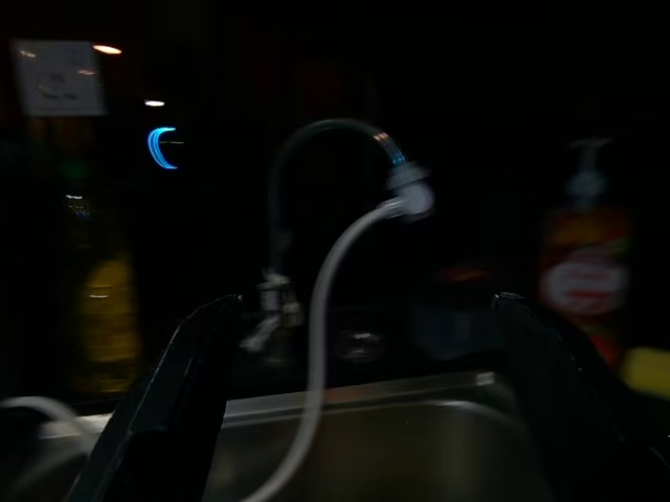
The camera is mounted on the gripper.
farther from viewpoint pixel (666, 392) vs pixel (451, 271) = pixel (451, 271)
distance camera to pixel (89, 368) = 19.0 in
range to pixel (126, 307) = 18.7 in
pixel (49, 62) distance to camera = 18.3 in
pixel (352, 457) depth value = 19.4 in
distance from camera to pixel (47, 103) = 18.6 in
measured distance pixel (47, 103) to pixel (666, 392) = 28.5 in
